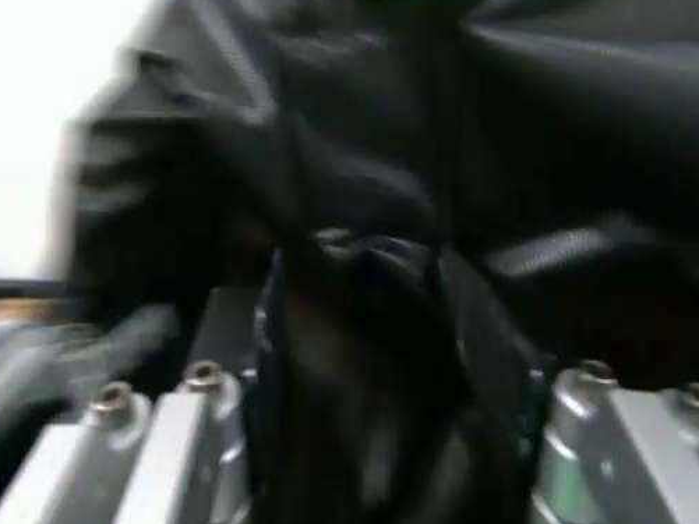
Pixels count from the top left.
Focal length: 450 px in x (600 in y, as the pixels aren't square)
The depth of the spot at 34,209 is 0.601 meters.
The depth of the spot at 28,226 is 0.621 meters.
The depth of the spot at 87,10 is 0.443 meters.
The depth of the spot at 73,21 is 0.451 meters.
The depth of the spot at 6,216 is 0.615 meters.
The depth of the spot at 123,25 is 0.445 meters.
